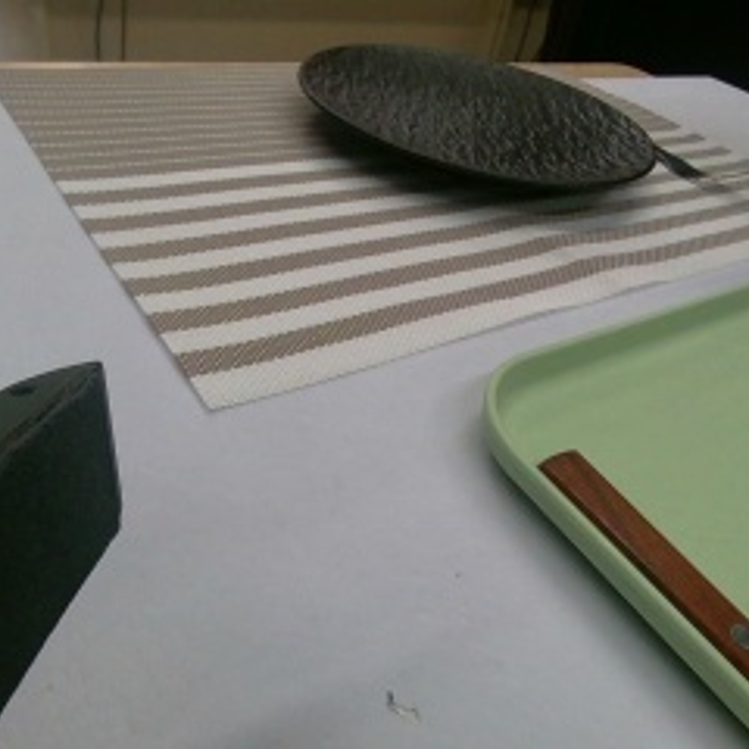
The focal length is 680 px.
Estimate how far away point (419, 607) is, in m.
0.158
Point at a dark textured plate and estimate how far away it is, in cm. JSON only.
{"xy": [472, 117], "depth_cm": 41.8}
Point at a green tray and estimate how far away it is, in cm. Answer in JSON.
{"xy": [728, 388], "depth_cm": 24.8}
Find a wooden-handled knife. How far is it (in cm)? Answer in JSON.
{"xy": [697, 603], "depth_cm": 15.6}
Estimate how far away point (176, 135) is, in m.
0.336
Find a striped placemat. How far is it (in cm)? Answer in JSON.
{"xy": [341, 235], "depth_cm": 28.8}
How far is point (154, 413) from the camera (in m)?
0.190
